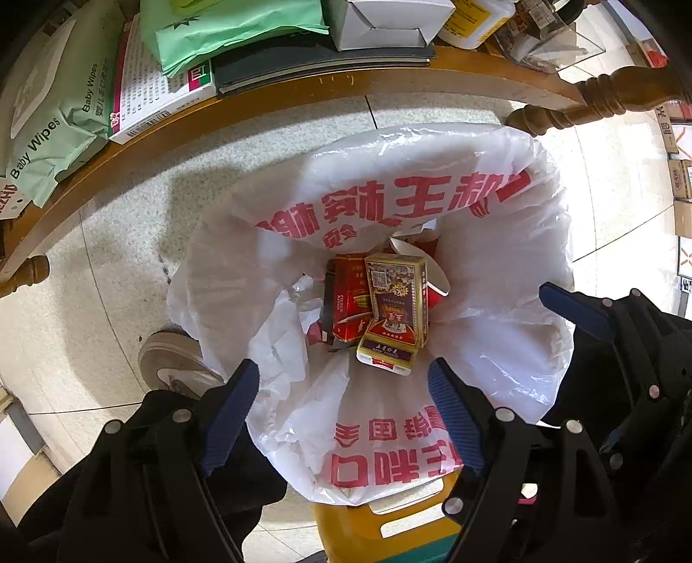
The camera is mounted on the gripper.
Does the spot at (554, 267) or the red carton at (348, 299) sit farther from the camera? red carton at (348, 299)
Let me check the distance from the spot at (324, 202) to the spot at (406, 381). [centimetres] 19.0
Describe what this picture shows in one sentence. A wide-angle view from above shows black gripper fingers over an open white plastic bag with red printing and small cartons inside, beside a wooden shelf of packaged goods on a tiled floor.
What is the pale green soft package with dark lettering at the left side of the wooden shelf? It is a pack of baby wipes.
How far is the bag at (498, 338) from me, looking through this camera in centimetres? 20.0
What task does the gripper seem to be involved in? Putting small boxes into or taking them out of a bag
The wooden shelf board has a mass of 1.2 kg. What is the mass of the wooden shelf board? 1.2 kg
